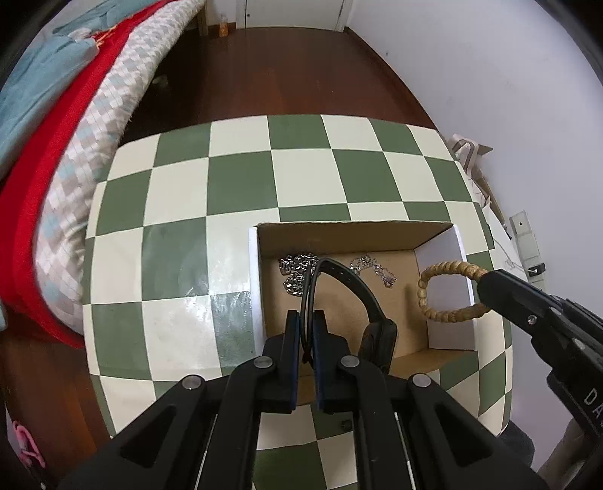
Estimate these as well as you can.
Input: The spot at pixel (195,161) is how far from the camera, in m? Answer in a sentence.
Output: The estimated depth of the spot at pixel (195,161) from the camera is 0.233 meters.
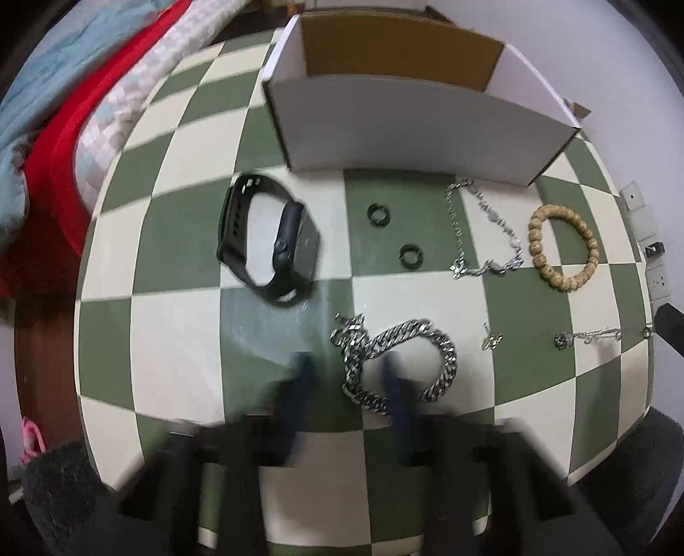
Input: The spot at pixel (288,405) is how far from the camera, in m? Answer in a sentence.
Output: The estimated depth of the spot at pixel (288,405) from the camera is 0.086 meters.
